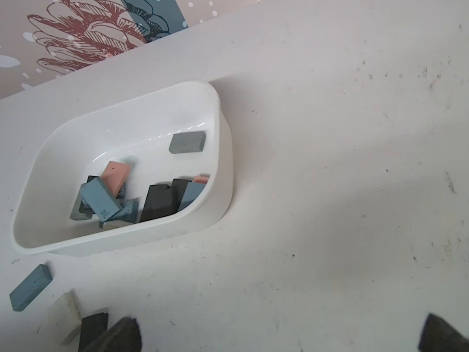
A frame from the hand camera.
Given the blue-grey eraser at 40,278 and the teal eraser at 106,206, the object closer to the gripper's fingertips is the teal eraser.
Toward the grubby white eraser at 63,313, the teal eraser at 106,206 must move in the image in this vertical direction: down.
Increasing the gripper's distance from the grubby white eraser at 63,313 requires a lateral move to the right.
